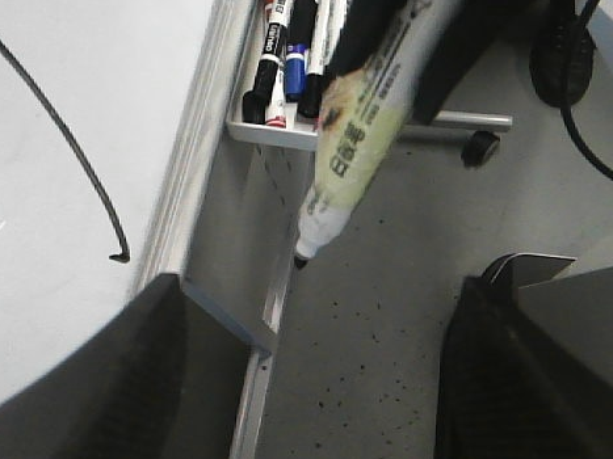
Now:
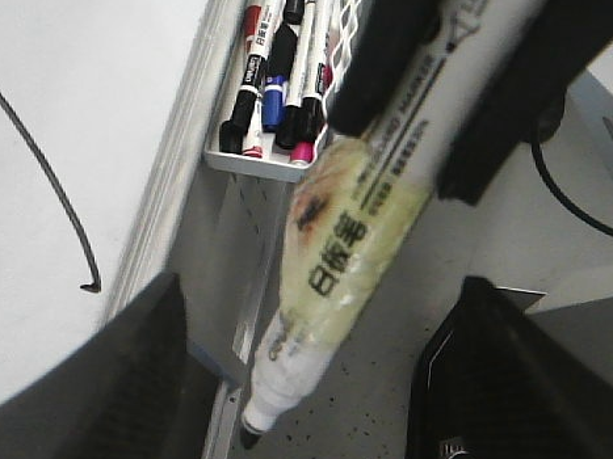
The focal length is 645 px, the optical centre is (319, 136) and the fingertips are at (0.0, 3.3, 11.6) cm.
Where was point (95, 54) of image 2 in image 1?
[114, 24]
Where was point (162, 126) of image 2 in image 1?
[183, 95]
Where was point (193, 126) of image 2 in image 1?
[215, 95]
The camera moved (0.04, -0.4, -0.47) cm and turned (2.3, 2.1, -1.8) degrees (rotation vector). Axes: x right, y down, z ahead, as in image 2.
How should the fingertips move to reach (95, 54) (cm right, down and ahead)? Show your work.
Same point in image 1: (114, 24)
Lens distortion: small, but the point shifts too little to triangulate reliably
Depth by eye ≈ 28.4 cm
Right of the camera = (x − centre x) × depth ÷ focal length = (95 − 319) × 28.4 ÷ 645 = -9.9 cm
Down from the camera = (y − centre y) × depth ÷ focal length = (54 − 136) × 28.4 ÷ 645 = -3.6 cm
From the fingertips = (right, down, depth) − fingertips = (-9.9, -3.6, 28.4) − (0.0, 3.3, 11.6) = (-9.9, -6.9, 16.8) cm
If I closed now, would that point be between the fingertips? no
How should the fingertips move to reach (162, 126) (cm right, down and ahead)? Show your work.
Same point in image 1: (183, 95)
Lens distortion: small, but the point shifts too little to triangulate reliably
Depth by eye ≈ 29.7 cm
Right of the camera = (x − centre x) × depth ÷ focal length = (162 − 319) × 29.7 ÷ 645 = -7.2 cm
Down from the camera = (y − centre y) × depth ÷ focal length = (126 − 136) × 29.7 ÷ 645 = -0.5 cm
From the fingertips = (right, down, depth) − fingertips = (-7.2, -0.5, 29.7) − (0.0, 3.3, 11.6) = (-7.2, -3.8, 18.1) cm
If I closed now, would that point be between the fingertips? no
